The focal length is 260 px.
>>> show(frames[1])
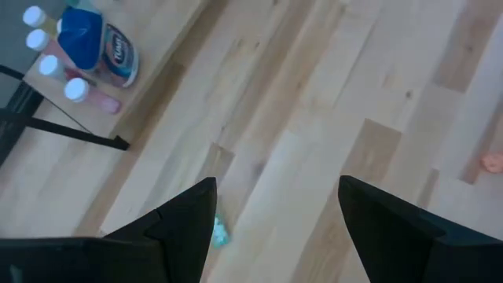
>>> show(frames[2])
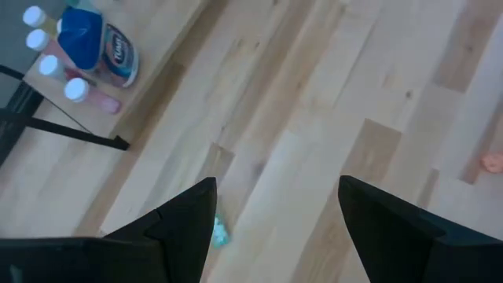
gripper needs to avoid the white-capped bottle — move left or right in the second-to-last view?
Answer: right
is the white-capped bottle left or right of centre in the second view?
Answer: left
